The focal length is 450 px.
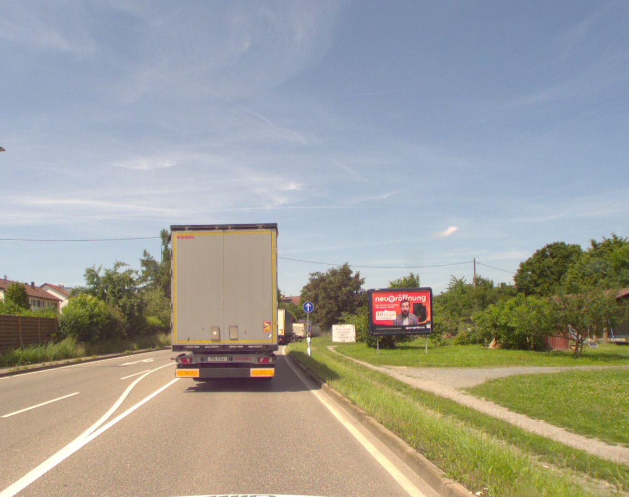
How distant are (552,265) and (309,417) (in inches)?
2677

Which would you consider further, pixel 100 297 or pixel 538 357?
pixel 100 297

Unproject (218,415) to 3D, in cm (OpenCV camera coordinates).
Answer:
(-171, 288, 742)

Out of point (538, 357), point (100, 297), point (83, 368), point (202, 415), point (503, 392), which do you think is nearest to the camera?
point (202, 415)

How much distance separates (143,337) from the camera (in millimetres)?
33580

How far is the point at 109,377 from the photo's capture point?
12995 mm

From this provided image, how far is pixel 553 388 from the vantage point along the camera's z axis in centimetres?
1294

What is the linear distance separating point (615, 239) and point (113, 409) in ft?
213

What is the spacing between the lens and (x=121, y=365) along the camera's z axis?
17399mm

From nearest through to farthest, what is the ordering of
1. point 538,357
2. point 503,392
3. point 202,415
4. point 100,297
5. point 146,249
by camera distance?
point 202,415 < point 503,392 < point 538,357 < point 100,297 < point 146,249

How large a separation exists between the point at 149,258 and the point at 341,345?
28.0 metres

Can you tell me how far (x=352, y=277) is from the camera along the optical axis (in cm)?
5349

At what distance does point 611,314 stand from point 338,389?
70.5 feet

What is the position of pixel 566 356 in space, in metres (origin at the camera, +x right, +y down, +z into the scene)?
(12.96, 5.81, 26.01)

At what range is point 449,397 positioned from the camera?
11429 mm

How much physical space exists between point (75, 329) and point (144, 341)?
1001 cm

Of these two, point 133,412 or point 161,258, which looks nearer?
point 133,412

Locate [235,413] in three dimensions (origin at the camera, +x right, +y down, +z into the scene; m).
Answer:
(-1.40, 2.83, 7.46)

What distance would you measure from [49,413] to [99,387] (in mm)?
3541

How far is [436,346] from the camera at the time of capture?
3627cm

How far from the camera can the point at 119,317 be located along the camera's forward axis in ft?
88.3

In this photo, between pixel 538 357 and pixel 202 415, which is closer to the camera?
pixel 202 415

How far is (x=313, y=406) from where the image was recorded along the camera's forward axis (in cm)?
841
